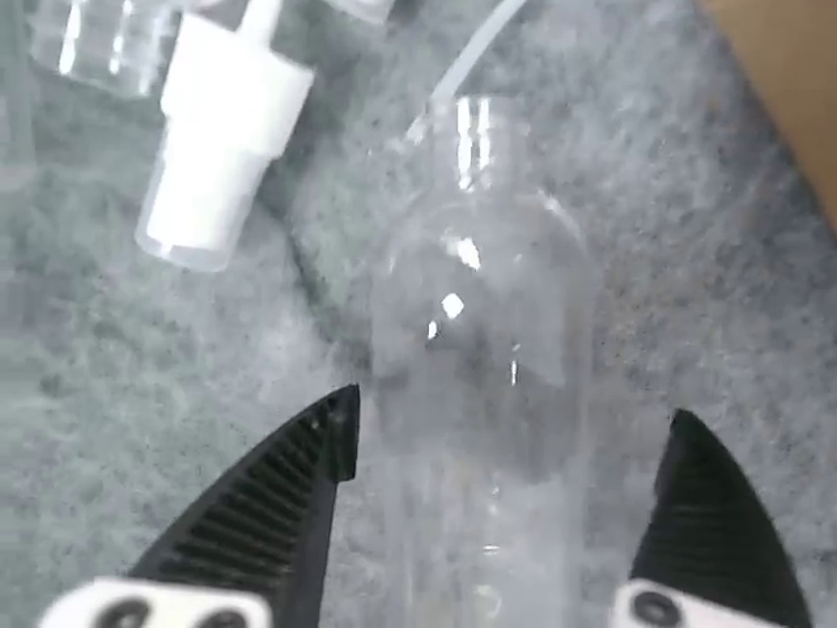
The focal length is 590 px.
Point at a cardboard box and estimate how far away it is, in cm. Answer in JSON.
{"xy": [782, 39], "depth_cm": 10.9}
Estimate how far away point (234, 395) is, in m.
0.139
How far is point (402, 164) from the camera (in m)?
0.123
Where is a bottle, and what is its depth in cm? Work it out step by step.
Position in the image: (480, 304)
Edges: (373, 362), (590, 362)
Size in pixels = 590 − 373 = 217 px
Actual size ≈ 5.1 cm
Distance = focal length × actual size / size in pixels = 590 × 5.1 / 217 = 13.9 cm
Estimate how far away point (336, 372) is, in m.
0.138
